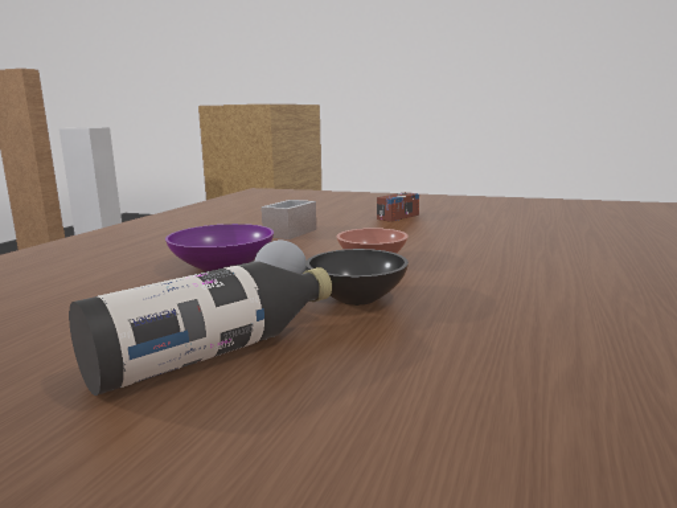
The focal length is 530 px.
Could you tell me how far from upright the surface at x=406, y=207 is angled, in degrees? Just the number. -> 0
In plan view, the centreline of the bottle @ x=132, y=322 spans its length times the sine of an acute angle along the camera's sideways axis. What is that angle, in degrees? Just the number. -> 50
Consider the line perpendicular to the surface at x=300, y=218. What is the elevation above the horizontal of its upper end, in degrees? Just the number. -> 0
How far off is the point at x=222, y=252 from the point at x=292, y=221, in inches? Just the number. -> 8.8
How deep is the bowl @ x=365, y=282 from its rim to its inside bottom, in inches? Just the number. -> 1.5
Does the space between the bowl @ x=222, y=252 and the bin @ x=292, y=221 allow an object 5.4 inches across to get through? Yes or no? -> No
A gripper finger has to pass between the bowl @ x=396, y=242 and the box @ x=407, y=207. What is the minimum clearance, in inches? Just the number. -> 8.2
